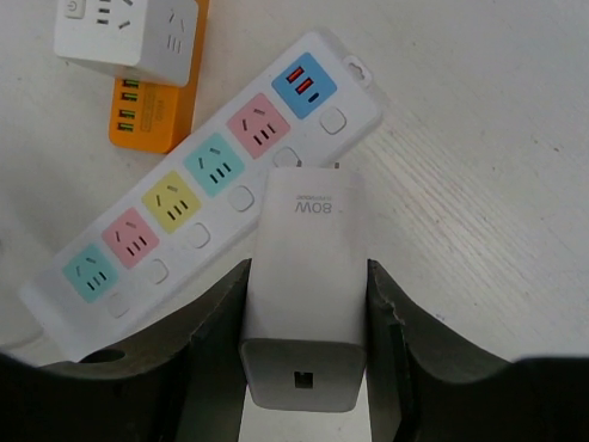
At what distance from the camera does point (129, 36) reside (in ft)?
0.901

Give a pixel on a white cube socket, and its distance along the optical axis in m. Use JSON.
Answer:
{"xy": [128, 20], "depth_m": 0.274}

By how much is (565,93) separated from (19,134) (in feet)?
1.393

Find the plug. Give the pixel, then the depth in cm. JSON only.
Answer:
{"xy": [304, 270], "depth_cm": 12.1}

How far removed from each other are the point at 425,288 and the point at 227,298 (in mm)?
263

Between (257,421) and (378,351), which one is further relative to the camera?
(257,421)

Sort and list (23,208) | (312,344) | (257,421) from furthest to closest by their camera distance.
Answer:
(23,208)
(257,421)
(312,344)

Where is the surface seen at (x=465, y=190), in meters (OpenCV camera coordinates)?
(0.125, -0.022, 0.333)

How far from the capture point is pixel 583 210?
1.043ft

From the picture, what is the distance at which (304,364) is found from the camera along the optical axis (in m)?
0.120

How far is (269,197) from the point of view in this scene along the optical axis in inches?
5.27

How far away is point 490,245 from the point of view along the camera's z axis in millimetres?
332

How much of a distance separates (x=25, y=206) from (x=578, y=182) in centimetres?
43.2

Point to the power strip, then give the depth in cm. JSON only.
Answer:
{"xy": [204, 202], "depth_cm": 34.2}

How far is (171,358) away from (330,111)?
266mm

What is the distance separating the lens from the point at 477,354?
0.245ft

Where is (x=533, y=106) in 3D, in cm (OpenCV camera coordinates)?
(17.0, -8.1, 32.0)

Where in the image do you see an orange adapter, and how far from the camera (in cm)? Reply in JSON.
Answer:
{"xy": [164, 103], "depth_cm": 33.9}

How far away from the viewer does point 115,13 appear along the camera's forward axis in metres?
0.276

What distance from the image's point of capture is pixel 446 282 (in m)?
0.340
